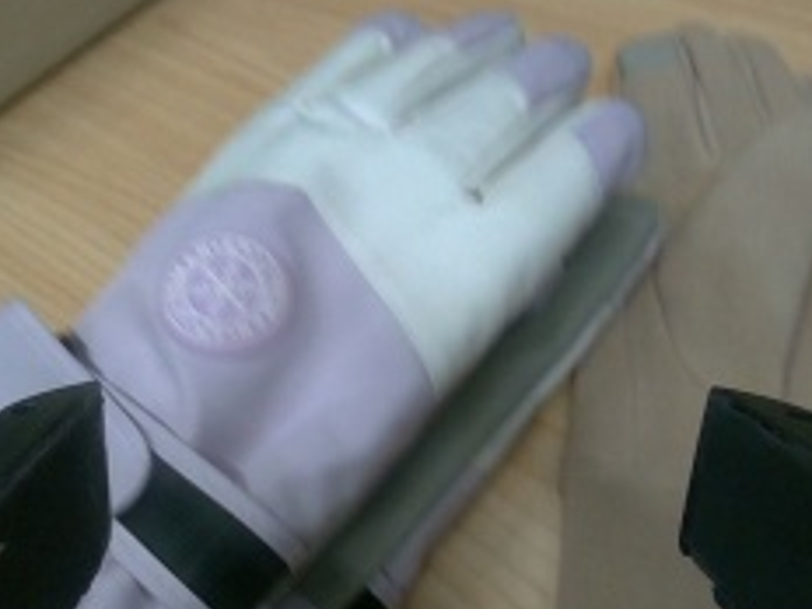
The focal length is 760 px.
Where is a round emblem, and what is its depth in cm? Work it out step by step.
Position in the image: (225, 292)
Edges: (162, 292), (288, 292)
Span in pixels = 288 - 162 = 126 px
Actual span ≈ 2.8 cm
Depth = focal length × actual span / span in pixels = 760 × 2.8 / 126 = 16.9 cm
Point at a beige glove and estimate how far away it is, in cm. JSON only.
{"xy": [768, 313], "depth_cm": 21.6}
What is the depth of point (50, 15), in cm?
35.1
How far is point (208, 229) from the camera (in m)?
0.172
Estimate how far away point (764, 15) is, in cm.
29.6
